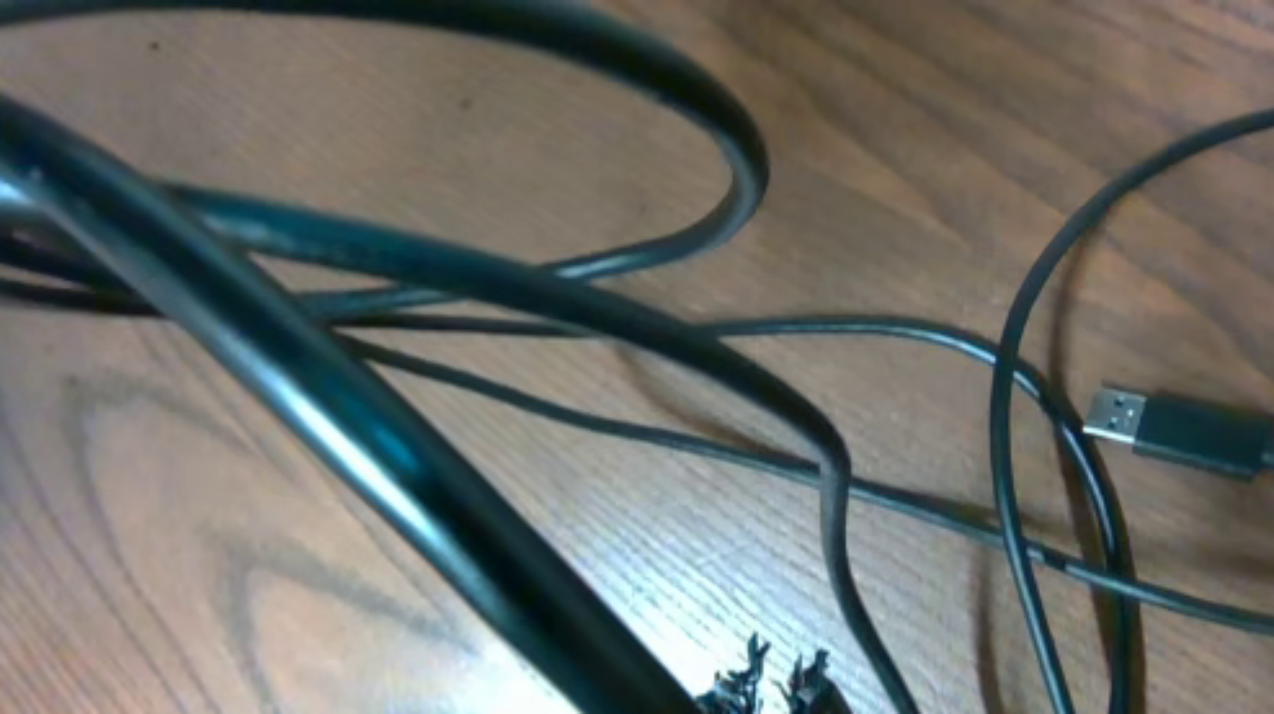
Give your best guess for how wide the small usb plug located at (1205, 436) is. (in inches) Digits only. Answer: 0.6
